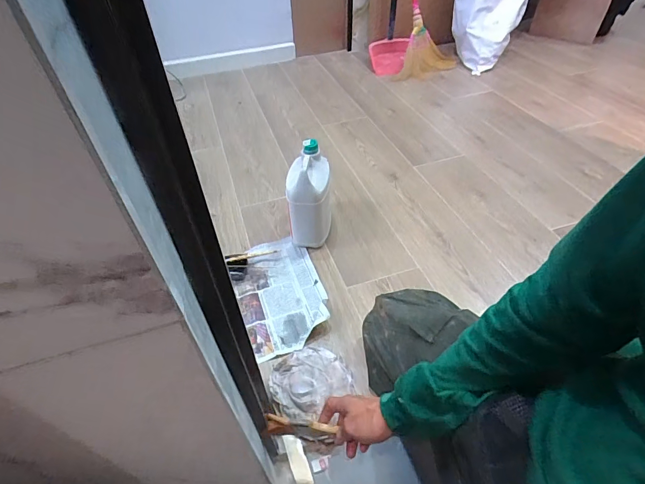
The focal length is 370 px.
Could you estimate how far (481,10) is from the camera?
2.048m

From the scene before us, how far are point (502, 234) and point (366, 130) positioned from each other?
0.742 metres

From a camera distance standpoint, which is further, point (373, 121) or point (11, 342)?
point (373, 121)

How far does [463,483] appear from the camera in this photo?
16.97 inches

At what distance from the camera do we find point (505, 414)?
0.417 meters

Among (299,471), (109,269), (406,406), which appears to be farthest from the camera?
(299,471)

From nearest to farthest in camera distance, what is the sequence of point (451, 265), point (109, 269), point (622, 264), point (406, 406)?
point (109, 269) → point (622, 264) → point (406, 406) → point (451, 265)

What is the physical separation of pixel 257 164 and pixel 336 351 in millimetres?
822

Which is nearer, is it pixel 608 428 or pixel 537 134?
pixel 608 428

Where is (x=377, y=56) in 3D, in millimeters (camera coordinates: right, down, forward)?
(345, -1162, 2326)

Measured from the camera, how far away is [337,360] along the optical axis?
817mm

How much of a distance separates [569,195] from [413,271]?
0.633m

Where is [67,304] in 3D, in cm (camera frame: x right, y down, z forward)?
(-14.7, 3.6, 21.2)

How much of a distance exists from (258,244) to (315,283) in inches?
8.92

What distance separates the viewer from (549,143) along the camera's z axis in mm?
1418

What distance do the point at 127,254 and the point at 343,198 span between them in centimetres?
104.5

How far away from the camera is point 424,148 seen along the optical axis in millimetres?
1452

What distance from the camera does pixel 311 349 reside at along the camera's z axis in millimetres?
844

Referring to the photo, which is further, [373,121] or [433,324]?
[373,121]

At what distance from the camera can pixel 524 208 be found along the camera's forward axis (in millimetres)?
1184

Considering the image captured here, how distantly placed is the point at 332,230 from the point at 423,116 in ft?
2.886

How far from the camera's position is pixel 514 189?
4.097 feet

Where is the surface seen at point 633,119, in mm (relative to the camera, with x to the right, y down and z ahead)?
(1290, -510, 1571)
